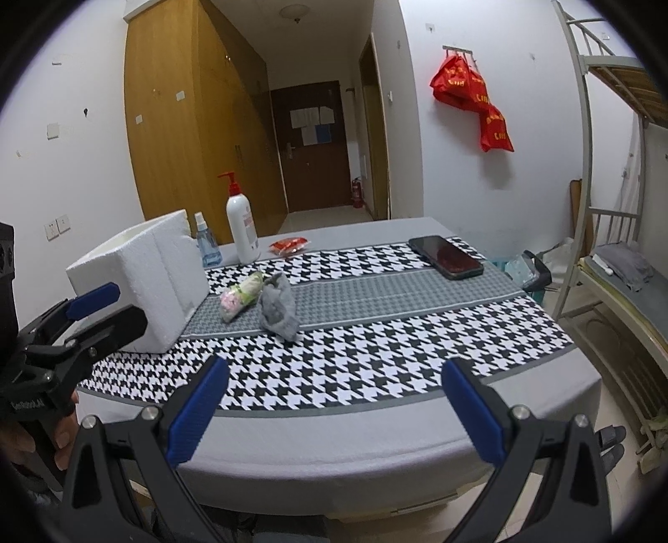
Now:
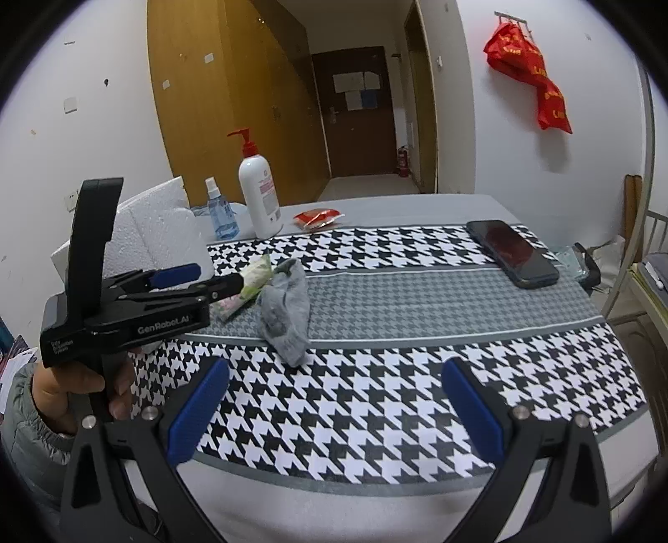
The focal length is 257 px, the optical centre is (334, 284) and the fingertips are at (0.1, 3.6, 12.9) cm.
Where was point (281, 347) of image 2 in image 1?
[280, 329]
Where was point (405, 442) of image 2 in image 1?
[376, 376]
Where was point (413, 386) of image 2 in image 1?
[376, 344]
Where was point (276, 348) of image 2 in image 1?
[275, 332]
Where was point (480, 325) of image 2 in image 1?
[420, 305]
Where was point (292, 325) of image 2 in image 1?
[287, 312]
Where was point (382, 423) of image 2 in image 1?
[358, 367]
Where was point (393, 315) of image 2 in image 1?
[356, 305]
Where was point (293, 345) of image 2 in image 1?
[290, 324]
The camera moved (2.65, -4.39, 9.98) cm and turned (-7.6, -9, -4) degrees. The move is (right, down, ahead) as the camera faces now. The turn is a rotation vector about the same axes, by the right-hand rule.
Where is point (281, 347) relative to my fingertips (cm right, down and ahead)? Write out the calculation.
Same point in image 1: (280, 329)
Lens distortion: small
Corrected for the turn = (280, 329) rotated by (7.6, 9, 4) degrees = (320, 292)
Parallax in y = 292 - 347 = -55 px
Pixels from centre = 292 - 284 = 8 px
Depth = (focal length × move down - pixels from centre × move ahead) / parallax = (257 × (-4.39) - 8 × 9.98) / (-55) = (-1128.23 - 79.84) / (-55) = -1208.07 / (-55) = 22.0 cm
Right of the camera ≈ -4.8 cm
Down from the camera ≈ 5.6 cm
From the fingertips = (right, down, depth) - fingertips = (-4.8, 5.6, 22.0) - (0.1, 3.6, 12.9) = (-4.9, 2.0, 9.1) cm
Between the fingers? no
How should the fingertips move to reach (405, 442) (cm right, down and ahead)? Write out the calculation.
Same point in image 1: (376, 376)
Lens distortion: too large to triangulate
Depth by eye ≈ 14.7 cm
Right of the camera ≈ 4.9 cm
Down from the camera ≈ 10.9 cm
From the fingertips = (right, down, depth) - fingertips = (4.9, 10.9, 14.7) - (0.1, 3.6, 12.9) = (4.8, 7.3, 1.8) cm
Between the fingers? no
